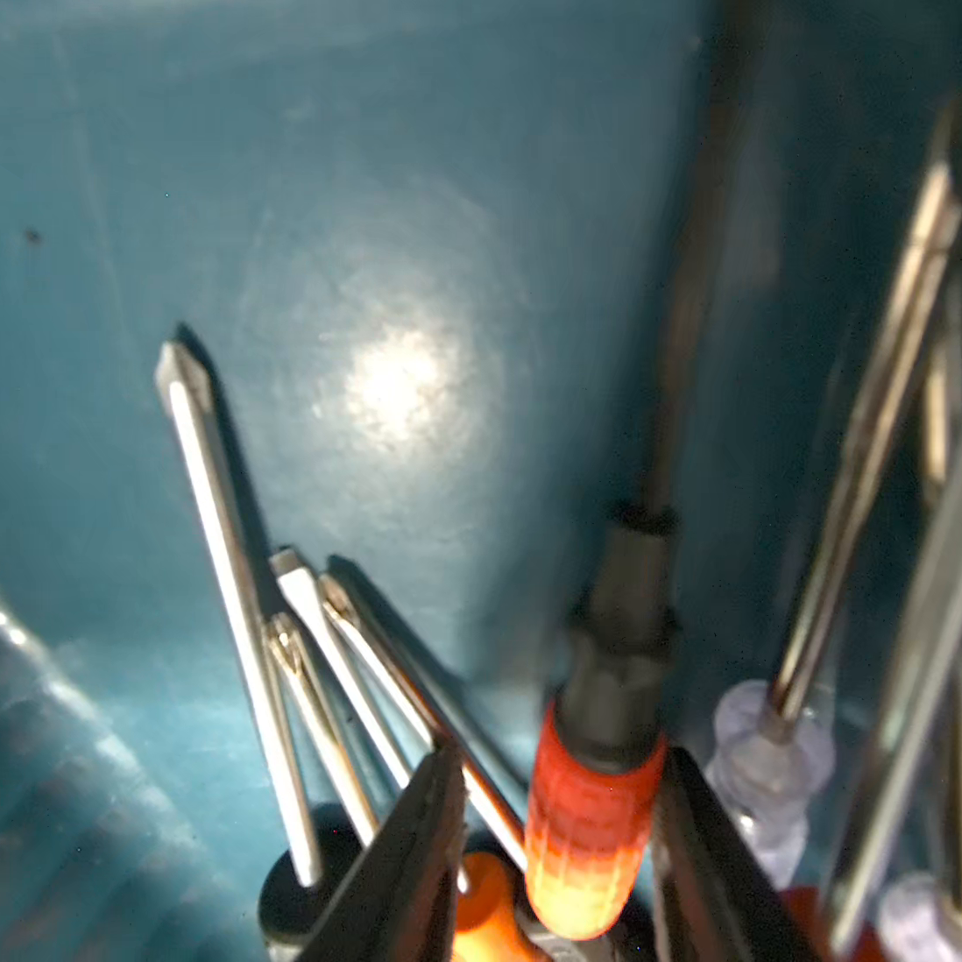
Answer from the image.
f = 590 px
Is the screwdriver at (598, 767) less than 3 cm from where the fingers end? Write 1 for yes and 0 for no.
1

